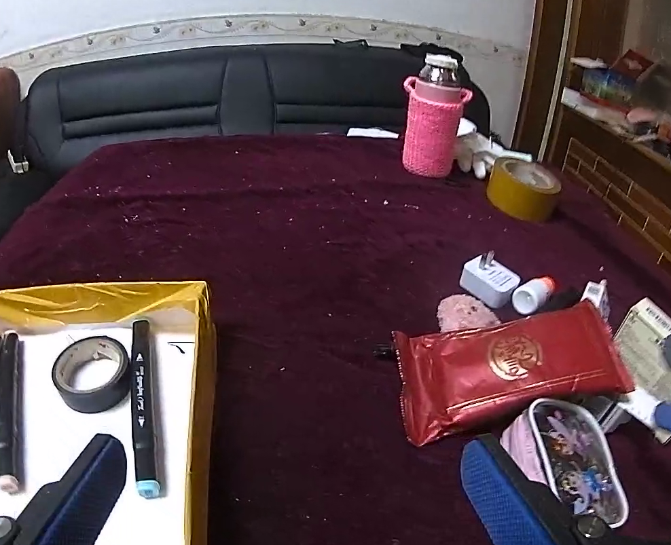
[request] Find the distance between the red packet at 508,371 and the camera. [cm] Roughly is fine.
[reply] 25
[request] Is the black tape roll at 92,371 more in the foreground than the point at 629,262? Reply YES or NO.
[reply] YES.
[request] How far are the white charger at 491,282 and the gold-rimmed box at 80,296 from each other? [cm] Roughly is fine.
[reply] 35
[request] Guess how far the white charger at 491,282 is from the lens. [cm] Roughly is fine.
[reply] 36
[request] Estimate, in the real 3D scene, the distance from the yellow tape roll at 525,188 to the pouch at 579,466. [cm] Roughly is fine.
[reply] 41
